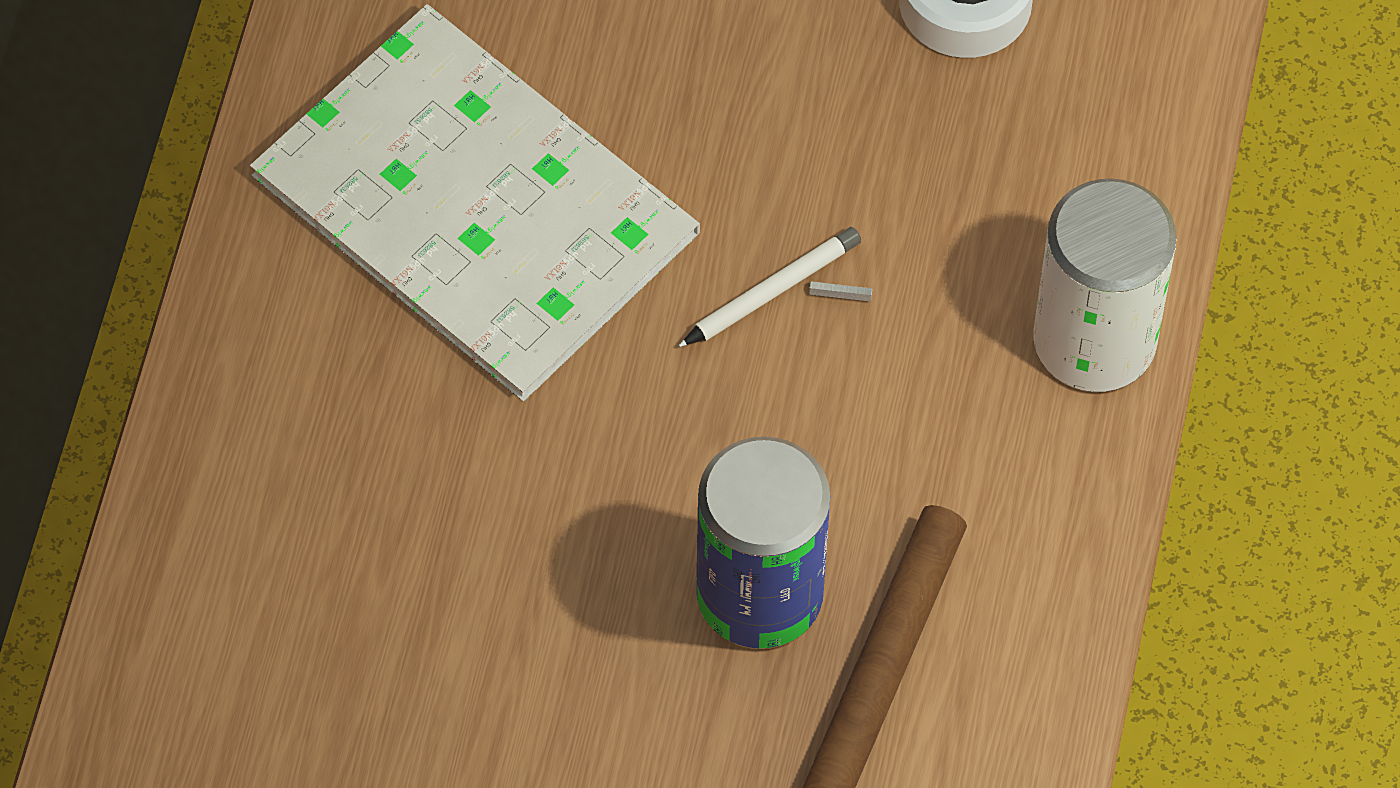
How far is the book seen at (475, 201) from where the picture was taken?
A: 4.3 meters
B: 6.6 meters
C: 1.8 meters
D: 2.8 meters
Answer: D
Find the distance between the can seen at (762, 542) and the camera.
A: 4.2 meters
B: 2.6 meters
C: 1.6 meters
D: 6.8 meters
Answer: B
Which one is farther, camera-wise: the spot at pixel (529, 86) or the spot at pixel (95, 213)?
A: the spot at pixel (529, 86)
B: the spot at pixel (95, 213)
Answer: B
